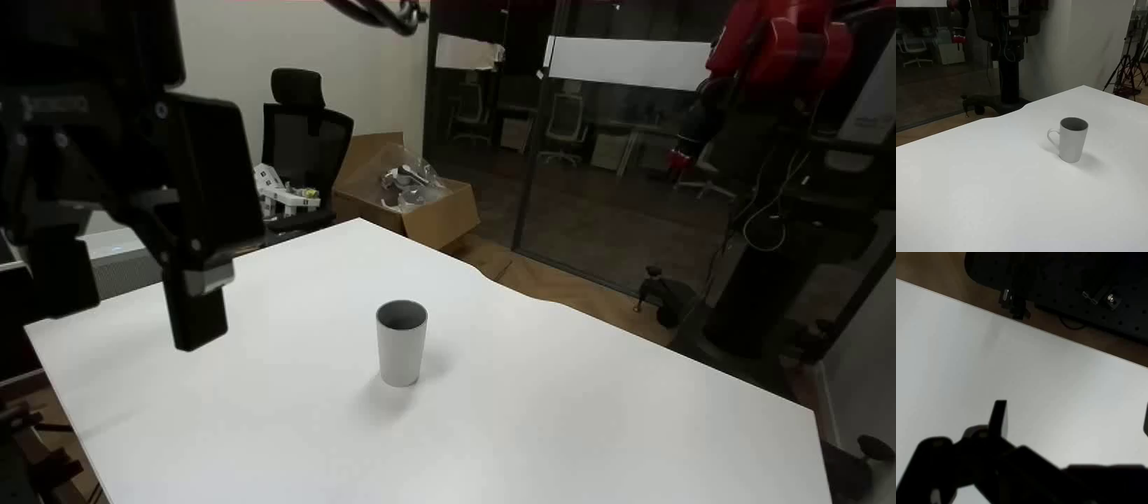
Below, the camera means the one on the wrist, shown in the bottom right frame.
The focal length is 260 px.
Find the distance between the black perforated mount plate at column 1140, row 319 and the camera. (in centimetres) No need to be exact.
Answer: 48 centimetres
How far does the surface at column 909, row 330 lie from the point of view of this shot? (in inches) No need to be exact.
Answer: 22 inches
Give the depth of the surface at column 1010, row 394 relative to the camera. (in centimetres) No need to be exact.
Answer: 54 centimetres
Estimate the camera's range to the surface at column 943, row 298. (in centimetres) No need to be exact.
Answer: 53 centimetres
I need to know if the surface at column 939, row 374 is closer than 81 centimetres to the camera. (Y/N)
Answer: Y
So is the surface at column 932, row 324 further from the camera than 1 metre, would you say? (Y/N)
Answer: N
